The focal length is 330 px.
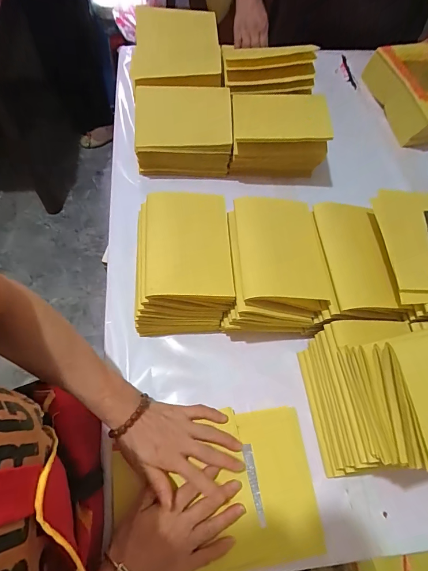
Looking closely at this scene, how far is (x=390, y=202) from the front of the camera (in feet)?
1.49

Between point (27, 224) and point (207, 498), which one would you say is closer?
point (207, 498)

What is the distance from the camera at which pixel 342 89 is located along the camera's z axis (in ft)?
2.62

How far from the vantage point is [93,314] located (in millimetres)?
1472

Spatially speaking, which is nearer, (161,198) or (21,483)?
(21,483)

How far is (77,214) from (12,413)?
165.4 cm

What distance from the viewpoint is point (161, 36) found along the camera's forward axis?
0.72 m

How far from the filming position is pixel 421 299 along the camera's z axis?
0.41 metres

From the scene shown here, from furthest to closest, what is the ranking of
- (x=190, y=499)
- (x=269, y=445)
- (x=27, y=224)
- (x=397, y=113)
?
(x=27, y=224), (x=397, y=113), (x=269, y=445), (x=190, y=499)

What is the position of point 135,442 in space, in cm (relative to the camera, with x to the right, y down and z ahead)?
(-9.0, 18.0, 38.1)

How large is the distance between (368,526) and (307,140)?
1.796 feet

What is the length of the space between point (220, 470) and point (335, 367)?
0.19m

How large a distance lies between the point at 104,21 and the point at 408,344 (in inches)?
72.39

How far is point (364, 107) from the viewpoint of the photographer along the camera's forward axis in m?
0.76

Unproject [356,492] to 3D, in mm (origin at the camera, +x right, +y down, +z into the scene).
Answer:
(178, 259, 415)

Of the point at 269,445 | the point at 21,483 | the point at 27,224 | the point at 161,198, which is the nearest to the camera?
the point at 21,483

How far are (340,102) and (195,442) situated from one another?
807 millimetres

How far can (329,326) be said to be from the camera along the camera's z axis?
1.424 feet

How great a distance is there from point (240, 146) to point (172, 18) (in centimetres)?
36.3

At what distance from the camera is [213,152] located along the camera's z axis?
0.57 meters

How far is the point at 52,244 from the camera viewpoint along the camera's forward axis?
5.332 feet

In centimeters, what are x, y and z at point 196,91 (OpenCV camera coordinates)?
(-3.1, -34.5, 59.1)

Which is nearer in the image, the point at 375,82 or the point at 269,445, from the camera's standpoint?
the point at 269,445
